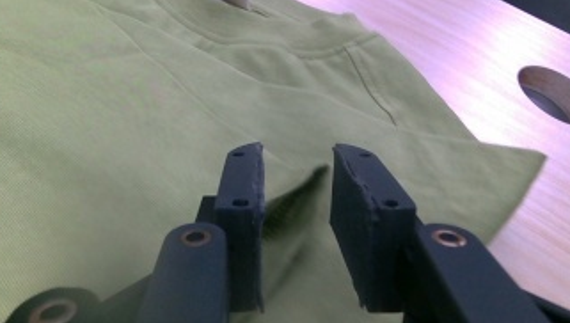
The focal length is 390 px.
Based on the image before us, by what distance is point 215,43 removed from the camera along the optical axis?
18.8cm

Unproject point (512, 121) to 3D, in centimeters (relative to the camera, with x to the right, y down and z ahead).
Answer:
(12.2, -2.2, 21.4)

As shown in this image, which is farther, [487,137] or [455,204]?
[487,137]

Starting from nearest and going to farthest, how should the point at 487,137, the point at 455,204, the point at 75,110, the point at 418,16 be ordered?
the point at 455,204 < the point at 75,110 < the point at 487,137 < the point at 418,16

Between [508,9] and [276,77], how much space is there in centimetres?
21.6

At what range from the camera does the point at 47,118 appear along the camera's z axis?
0.462 ft

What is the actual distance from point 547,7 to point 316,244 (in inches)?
36.63

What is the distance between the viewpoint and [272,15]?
0.691 feet

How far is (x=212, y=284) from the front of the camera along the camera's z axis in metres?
0.056

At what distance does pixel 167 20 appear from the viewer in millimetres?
190

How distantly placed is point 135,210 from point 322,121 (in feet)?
0.270

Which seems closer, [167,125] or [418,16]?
[167,125]

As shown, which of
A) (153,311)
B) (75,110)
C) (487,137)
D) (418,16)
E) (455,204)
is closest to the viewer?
(153,311)

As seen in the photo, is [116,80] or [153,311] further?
[116,80]

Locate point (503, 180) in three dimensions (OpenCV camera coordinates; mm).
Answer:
(71, 6, 130)

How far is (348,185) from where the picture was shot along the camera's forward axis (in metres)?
0.087

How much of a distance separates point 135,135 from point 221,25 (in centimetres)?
8.3

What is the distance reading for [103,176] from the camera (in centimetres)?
13.0

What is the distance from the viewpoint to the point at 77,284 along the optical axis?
0.095 meters

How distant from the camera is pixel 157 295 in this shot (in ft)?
0.177

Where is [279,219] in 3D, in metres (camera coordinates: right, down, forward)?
(-0.002, 0.018, 0.119)

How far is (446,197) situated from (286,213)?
5.2 cm

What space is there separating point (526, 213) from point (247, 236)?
0.508 feet
